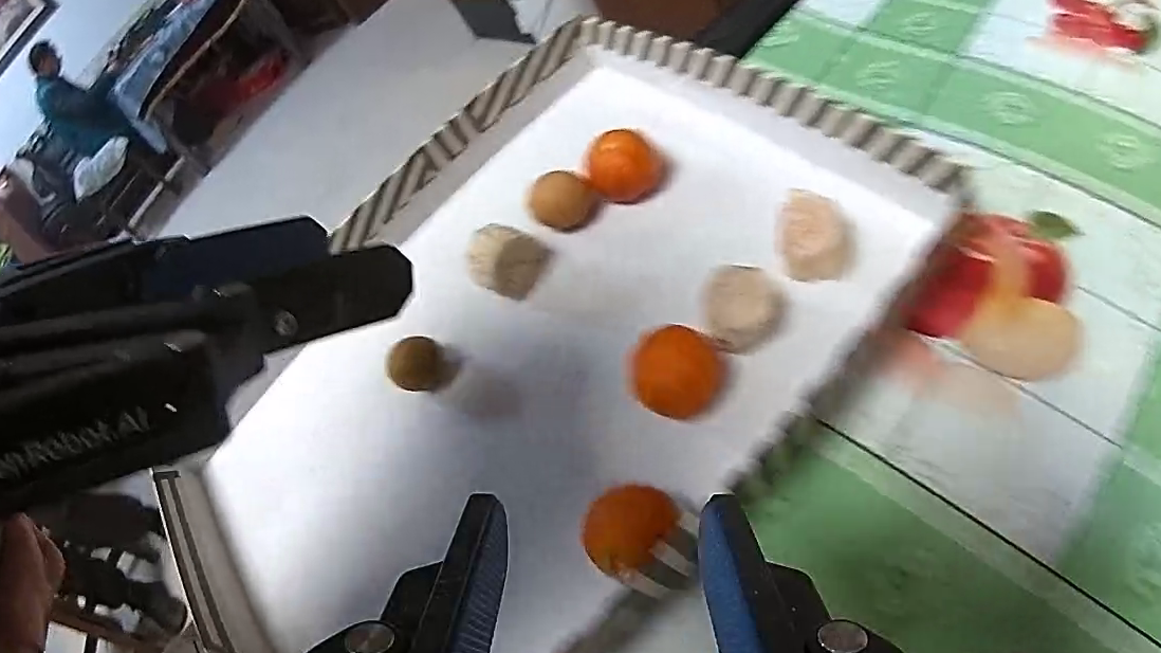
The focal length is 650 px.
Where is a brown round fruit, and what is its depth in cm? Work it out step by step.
Location: (560, 197)
Opposite edges: (538, 178), (584, 223)
Apparent size = √((584 − 538)² + (223 − 178)²) = 64 px
Real size ≈ 2.9 cm
Depth = focal length × real size ÷ apparent size = 650 × 2.9 ÷ 64 = 29.5 cm
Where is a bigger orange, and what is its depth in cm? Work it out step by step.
Location: (625, 522)
Opposite edges: (595, 565), (653, 488)
Apparent size = √((653 − 595)² + (565 − 488)²) = 96 px
Real size ≈ 2.9 cm
Depth = focal length × real size ÷ apparent size = 650 × 2.9 ÷ 96 = 19.6 cm
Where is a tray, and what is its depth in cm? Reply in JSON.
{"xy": [343, 478], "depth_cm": 27.3}
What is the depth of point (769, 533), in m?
0.199
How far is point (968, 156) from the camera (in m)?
0.235
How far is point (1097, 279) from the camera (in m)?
0.185
